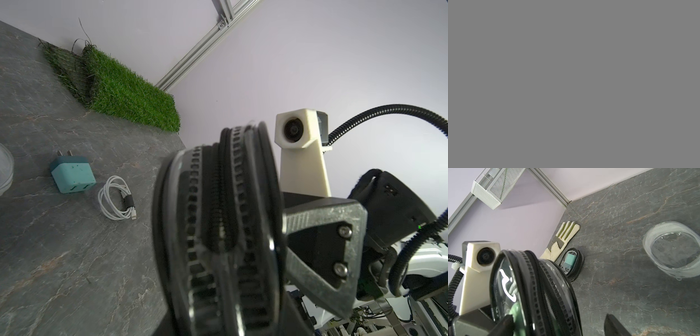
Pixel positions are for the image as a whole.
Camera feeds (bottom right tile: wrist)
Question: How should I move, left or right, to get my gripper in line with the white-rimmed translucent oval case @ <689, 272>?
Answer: right

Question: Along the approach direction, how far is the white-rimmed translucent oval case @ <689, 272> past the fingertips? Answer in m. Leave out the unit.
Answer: 0.114

